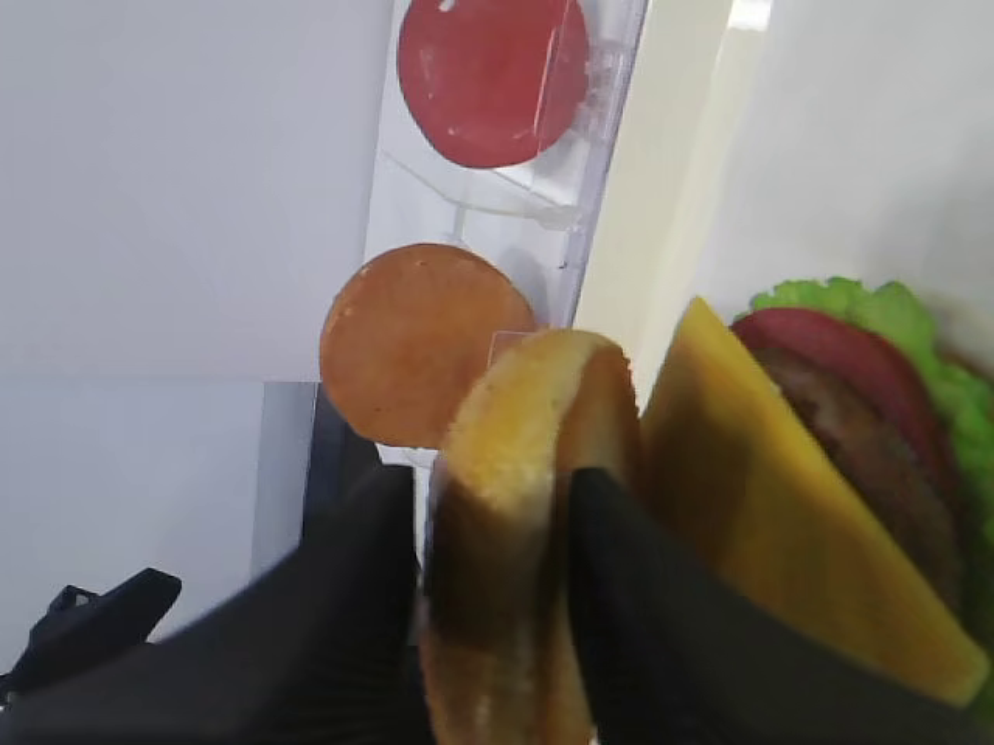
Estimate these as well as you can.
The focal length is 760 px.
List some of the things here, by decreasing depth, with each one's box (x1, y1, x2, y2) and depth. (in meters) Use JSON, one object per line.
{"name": "brown round slice", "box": [320, 244, 537, 449], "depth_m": 0.322}
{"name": "red tomato slice", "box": [398, 0, 590, 168], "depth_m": 0.299}
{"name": "yellow cheese slice", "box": [641, 298, 989, 705], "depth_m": 0.152}
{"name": "red tomato slice", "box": [732, 307, 963, 520], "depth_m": 0.142}
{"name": "green lettuce", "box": [752, 278, 994, 722], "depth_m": 0.132}
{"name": "brown round slice", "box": [753, 348, 964, 613], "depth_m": 0.130}

